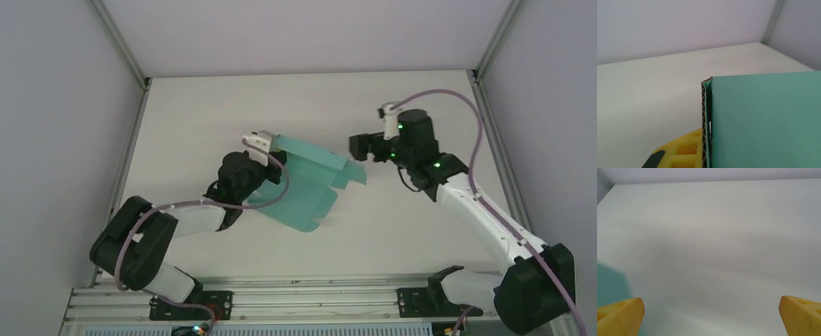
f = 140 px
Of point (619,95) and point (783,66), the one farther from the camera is point (783,66).
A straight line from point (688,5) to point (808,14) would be 52.4 cm long.
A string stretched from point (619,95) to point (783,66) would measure 60.0 cm.
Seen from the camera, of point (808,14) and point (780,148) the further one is point (808,14).
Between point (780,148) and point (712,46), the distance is 60.3 cm.
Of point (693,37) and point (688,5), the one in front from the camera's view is point (688,5).
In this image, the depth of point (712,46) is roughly 62.4 cm.
